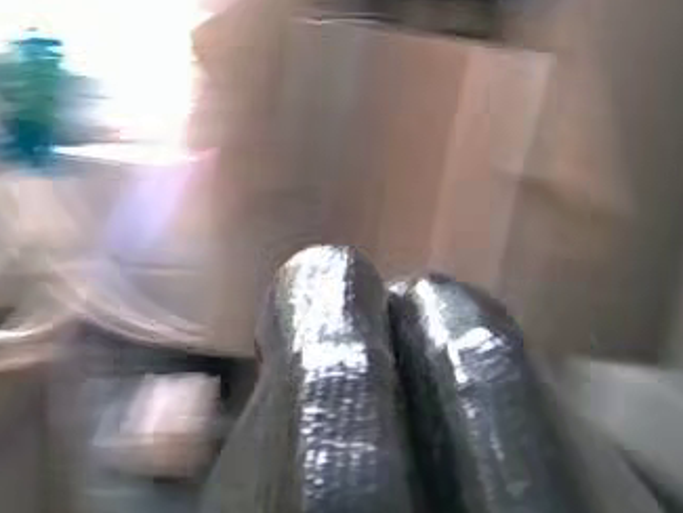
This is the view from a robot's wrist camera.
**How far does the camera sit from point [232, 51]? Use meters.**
0.508 m.

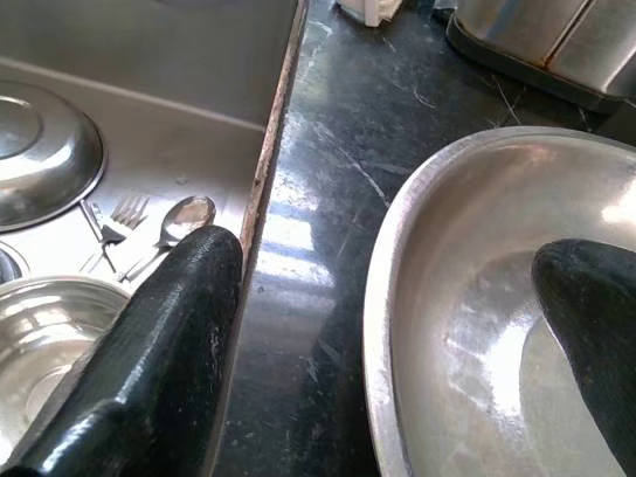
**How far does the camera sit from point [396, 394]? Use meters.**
0.090 m.

